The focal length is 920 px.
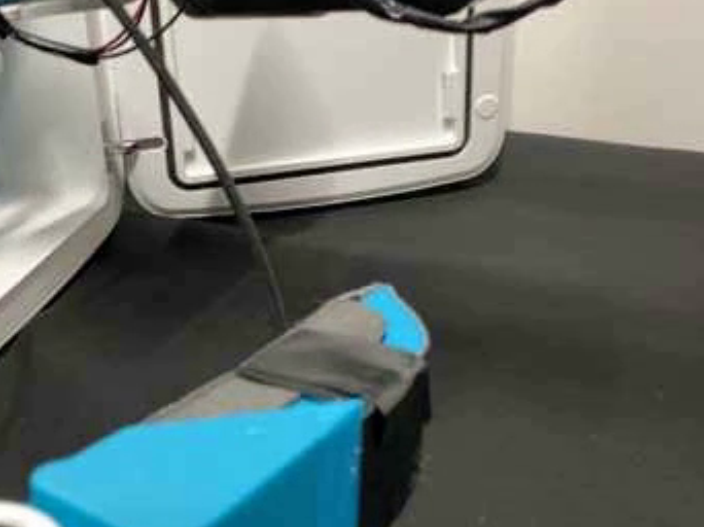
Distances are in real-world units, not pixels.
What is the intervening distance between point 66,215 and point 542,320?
28.9 centimetres

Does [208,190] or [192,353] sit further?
[208,190]

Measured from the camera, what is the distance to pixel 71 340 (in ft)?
1.55

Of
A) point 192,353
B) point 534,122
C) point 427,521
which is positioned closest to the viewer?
point 427,521

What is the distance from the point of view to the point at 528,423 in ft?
1.35

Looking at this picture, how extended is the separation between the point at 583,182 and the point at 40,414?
412 mm

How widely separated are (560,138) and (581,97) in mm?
36

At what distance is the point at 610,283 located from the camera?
526 mm

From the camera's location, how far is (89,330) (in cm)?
48.4

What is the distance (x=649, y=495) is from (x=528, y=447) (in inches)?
1.89

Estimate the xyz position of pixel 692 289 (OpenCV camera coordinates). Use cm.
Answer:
(17.9, 1.3, 52.0)

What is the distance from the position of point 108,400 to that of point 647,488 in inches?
9.08

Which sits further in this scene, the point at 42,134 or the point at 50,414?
the point at 42,134

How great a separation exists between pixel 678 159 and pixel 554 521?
41.6 cm

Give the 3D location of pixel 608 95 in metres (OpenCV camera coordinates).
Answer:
(0.192, -0.128, 0.726)

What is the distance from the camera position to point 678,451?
15.54 inches

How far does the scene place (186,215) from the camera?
2.013 feet

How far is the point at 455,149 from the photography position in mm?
644

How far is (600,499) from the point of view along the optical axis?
1.205ft

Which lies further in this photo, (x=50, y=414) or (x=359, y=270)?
(x=359, y=270)

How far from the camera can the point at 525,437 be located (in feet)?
1.32

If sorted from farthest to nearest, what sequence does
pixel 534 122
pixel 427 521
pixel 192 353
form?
pixel 534 122 → pixel 192 353 → pixel 427 521

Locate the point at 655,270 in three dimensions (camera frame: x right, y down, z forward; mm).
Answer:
(166, 3, 538)
